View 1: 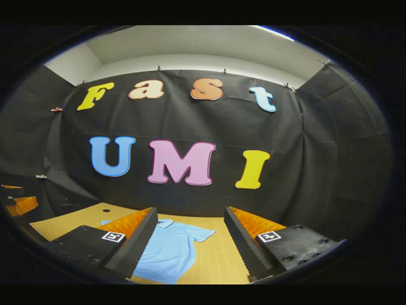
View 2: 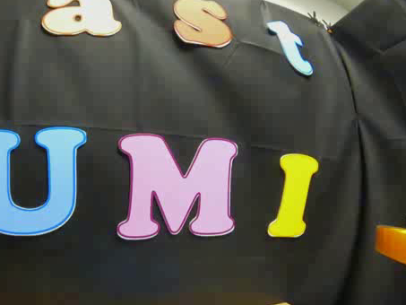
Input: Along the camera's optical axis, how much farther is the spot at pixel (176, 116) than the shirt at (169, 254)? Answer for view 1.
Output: 0.346 metres
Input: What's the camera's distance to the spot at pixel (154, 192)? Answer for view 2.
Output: 0.756 metres
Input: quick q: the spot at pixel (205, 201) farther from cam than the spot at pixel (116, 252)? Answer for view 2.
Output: Yes
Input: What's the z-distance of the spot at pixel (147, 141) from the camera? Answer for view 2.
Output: 0.768 metres
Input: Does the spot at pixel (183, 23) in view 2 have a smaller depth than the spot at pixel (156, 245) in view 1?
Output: No
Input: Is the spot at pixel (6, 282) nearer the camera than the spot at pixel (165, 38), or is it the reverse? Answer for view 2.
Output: The spot at pixel (6, 282)
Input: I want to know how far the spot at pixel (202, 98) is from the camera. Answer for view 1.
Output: 0.702 metres
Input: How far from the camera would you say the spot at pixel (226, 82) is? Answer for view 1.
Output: 0.702 metres
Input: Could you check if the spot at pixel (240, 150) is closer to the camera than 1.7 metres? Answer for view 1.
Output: Yes
